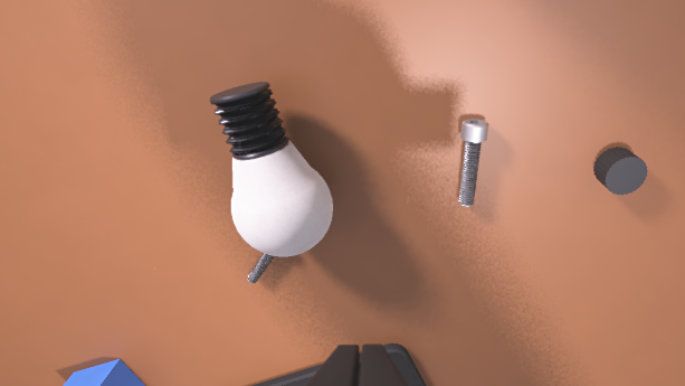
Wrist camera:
1. From the jaws, how far left or right is the bulb seen at x=270, y=176?
[A] left 4 centimeters [B] right 4 centimeters
A
2. Estimate the sideways and vertical offset of the bolt seen at x=471, y=158 from the gripper's line of sight.
[A] left 5 centimeters, down 2 centimeters [B] right 5 centimeters, up 2 centimeters [C] right 5 centimeters, down 2 centimeters [D] left 5 centimeters, up 2 centimeters
B
3. What does the arm have to do, in the gripper's frame, to bring its fingertips to the surface at x=143, y=38?
[A] right 10 centimeters, down 7 centimeters, forward 12 centimeters [B] left 10 centimeters, up 7 centimeters, forward 12 centimeters [C] right 10 centimeters, up 7 centimeters, forward 12 centimeters [D] left 10 centimeters, down 7 centimeters, forward 12 centimeters
B
4. Gripper needs to face the cap seen at x=620, y=170. What's the shift across and up/down?
[A] left 12 centimeters, up 2 centimeters [B] right 12 centimeters, up 2 centimeters
B
5. Follow the gripper's pointing line: does it get within 5 centimeters of the bolt seen at x=259, y=267?
[A] No [B] Yes
A
